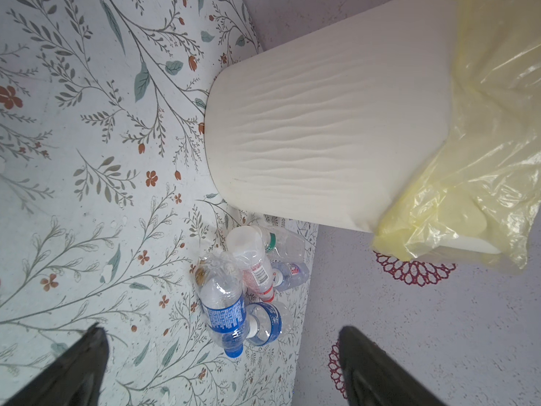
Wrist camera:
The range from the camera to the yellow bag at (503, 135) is 194 millimeters.
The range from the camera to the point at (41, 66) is 151 millimeters.
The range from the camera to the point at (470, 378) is 705 millimeters.
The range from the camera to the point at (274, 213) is 354 millimeters.
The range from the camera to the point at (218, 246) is 369 millimeters.
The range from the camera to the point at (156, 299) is 262 millimeters.
